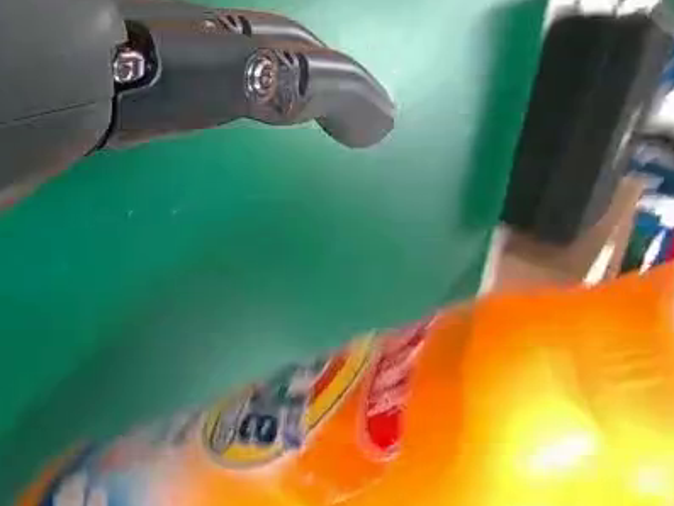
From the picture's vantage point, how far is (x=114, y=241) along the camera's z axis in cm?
37.3

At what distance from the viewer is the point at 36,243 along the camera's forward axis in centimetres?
32.8

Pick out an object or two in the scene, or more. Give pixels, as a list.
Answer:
- bottle [421,479]

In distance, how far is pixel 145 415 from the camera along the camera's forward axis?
1.478 feet

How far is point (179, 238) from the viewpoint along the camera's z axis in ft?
1.374

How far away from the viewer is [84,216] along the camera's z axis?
0.349 m

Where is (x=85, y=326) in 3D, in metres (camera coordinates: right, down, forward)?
(-0.135, 0.040, 0.377)

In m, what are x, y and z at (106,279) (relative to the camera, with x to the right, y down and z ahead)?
(-0.124, 0.014, 0.377)

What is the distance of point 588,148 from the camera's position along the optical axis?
0.805 metres

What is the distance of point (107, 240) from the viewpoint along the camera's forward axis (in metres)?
0.369

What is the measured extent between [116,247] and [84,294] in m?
0.031

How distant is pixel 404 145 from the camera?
2.052ft

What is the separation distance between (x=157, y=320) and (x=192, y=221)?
0.207 ft

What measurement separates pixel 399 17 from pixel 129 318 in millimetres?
294
